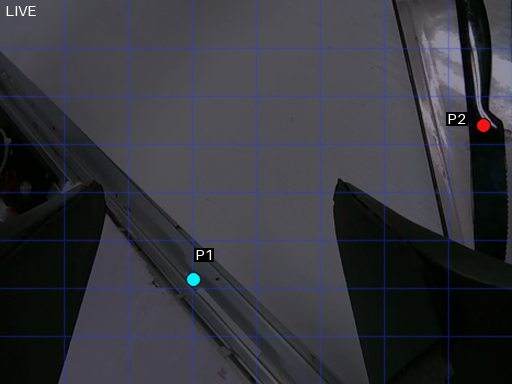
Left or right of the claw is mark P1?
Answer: Left
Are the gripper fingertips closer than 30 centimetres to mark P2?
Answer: Yes
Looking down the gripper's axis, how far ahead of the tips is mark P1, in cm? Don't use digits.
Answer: Six centimetres
